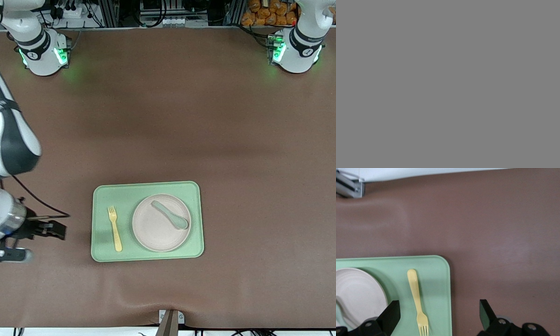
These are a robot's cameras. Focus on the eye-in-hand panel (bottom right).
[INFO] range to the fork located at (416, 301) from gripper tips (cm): 17
